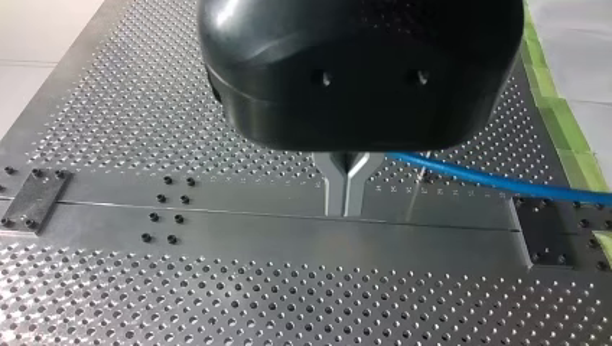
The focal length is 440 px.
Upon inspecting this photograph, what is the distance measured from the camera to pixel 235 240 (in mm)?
520

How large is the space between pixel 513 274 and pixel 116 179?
0.503 metres

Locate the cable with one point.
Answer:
(491, 180)

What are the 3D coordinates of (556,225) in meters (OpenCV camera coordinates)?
(0.300, 0.048, 0.538)

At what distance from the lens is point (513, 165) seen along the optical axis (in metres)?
0.608

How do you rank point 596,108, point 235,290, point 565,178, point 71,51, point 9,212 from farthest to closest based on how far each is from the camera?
point 71,51
point 596,108
point 565,178
point 9,212
point 235,290

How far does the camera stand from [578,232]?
1.755ft

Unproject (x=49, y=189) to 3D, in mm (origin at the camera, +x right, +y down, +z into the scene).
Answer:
(-331, 4, 559)

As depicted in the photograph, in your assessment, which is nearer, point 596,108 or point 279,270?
point 279,270

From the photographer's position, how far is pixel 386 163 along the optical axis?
0.605m

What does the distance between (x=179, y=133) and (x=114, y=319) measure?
11.12 inches

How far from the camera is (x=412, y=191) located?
574 millimetres

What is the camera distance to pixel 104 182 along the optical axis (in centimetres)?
57.4

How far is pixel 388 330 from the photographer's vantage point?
0.453 meters

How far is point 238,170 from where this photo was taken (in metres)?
0.593

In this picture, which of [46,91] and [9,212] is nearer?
[9,212]

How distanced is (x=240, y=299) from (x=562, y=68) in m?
0.671

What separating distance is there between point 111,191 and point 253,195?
18.1 cm
